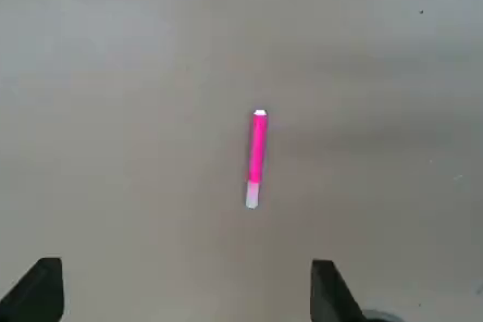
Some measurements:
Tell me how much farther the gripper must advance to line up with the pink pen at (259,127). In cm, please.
39.5 centimetres
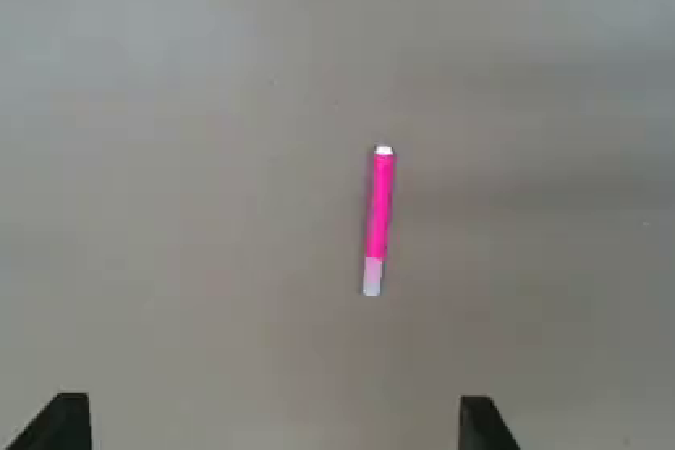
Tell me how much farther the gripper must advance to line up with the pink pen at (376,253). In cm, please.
38.7 centimetres
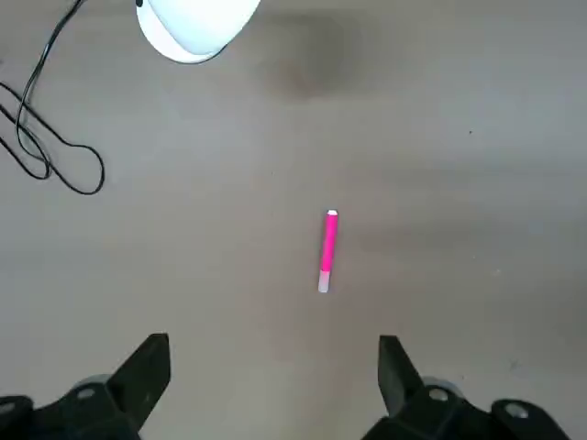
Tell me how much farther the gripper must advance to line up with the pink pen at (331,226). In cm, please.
39.6 centimetres
